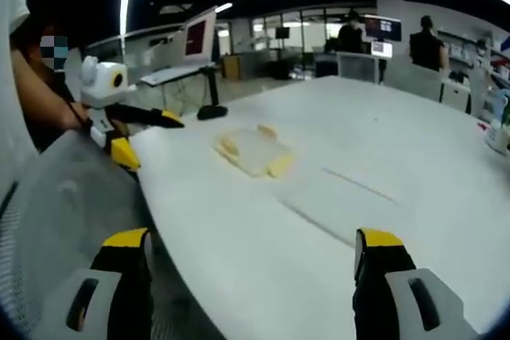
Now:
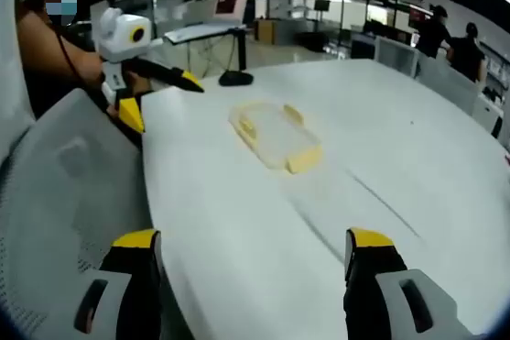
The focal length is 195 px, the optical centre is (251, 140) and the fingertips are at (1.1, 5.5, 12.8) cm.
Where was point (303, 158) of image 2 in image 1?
[279, 164]
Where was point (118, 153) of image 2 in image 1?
[118, 184]
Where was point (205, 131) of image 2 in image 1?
[192, 158]
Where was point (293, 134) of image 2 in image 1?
[269, 147]
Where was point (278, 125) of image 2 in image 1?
[256, 142]
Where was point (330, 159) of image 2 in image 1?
[305, 161]
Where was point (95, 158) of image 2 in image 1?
[94, 191]
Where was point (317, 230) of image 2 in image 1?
[306, 215]
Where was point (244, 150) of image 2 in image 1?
[229, 167]
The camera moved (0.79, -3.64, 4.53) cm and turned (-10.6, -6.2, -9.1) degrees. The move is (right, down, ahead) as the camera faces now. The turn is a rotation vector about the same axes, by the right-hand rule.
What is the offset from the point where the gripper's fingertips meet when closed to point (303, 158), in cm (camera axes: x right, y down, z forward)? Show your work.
Match in image 1: (279, 164)
Lens distortion: small
Corrected for the turn = (279, 164) rotated by (10.6, 6.2, 9.1) degrees = (299, 134)
Shift in y = 134 - 158 = -24 px
Pixels from centre = 134 - 140 = -6 px
Depth = (focal length * move down - pixels from centre * move ahead) / shift = (195 * (-3.64) - (-6) * 4.53) / (-24) = (-709.8 - (-27.18)) / (-24) = -682.62 / (-24) = 28.4 cm
Right of the camera = (x - centre x) * depth / focal length = (303 - 251) * 28.4 / 195 = 7.6 cm
Down from the camera = (y - centre y) * depth / focal length = (158 - 140) * 28.4 / 195 = 2.6 cm
From the fingertips = (right, down, depth) - fingertips = (7.6, 2.6, 28.4) - (1.1, 5.5, 12.8) = (6.5, -2.9, 15.6) cm
Between the fingers? no
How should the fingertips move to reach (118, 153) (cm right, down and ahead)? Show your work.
Match in image 1: (118, 184)
Lens distortion: too large to triangulate
Estimated depth: about 25.5 cm
Right of the camera: about -21.0 cm
Down from the camera: about 2.1 cm
From the fingertips = (right, down, depth) - fingertips = (-21.0, 2.1, 25.5) - (1.1, 5.5, 12.8) = (-22.1, -3.4, 12.7) cm
Between the fingers? no
